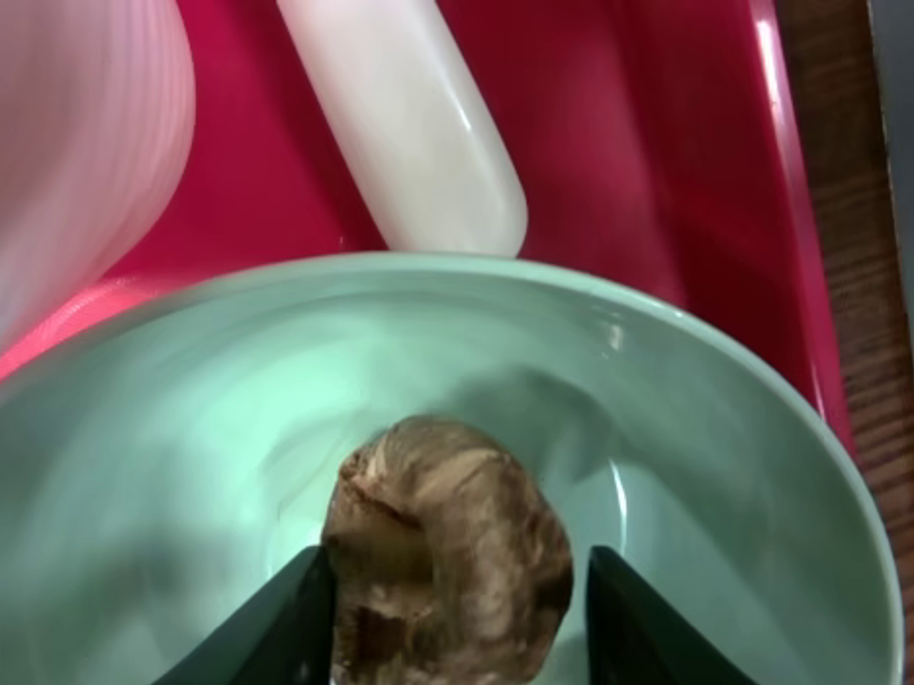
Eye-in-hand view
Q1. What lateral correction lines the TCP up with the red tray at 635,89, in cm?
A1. 2.7 to the right

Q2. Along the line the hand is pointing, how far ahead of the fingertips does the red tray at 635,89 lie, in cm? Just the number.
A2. 3.5

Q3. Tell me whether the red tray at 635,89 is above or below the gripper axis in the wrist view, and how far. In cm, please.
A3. 6.6 up

